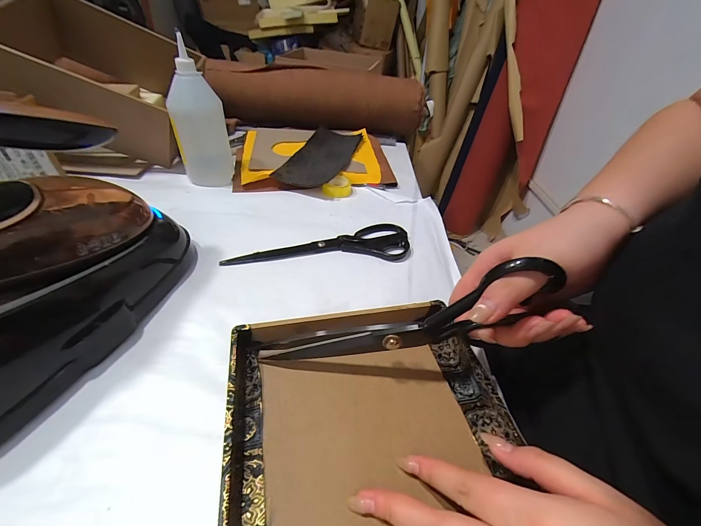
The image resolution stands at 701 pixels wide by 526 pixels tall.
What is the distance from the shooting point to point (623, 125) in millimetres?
1286

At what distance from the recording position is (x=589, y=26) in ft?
3.58

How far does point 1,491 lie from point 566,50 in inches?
64.65

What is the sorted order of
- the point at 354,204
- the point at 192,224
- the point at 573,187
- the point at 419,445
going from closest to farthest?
the point at 419,445 → the point at 192,224 → the point at 354,204 → the point at 573,187

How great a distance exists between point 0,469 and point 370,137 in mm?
692

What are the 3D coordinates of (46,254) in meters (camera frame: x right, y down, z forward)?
(-0.233, -0.007, 0.235)

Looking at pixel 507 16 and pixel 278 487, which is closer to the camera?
pixel 278 487

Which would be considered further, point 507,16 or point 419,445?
point 507,16

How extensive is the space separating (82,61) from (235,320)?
648 mm

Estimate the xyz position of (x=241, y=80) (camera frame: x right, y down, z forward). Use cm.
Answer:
(-23.0, -38.3, 64.5)

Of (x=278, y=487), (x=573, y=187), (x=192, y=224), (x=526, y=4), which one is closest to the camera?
(x=278, y=487)

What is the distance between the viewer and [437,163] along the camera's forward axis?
186.4 centimetres

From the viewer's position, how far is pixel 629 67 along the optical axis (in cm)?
115.7

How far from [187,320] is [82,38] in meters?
0.61

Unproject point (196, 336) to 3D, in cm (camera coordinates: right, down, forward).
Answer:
(-15.0, 7.2, 29.9)

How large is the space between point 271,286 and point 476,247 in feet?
4.90

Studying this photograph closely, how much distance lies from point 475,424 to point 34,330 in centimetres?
38.0

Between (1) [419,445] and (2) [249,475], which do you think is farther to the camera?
(1) [419,445]

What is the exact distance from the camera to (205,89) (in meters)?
0.44

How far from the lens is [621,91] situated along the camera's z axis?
120.6cm

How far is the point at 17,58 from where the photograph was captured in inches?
15.74

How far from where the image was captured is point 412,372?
0.930ft

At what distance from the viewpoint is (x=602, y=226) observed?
8.61 inches
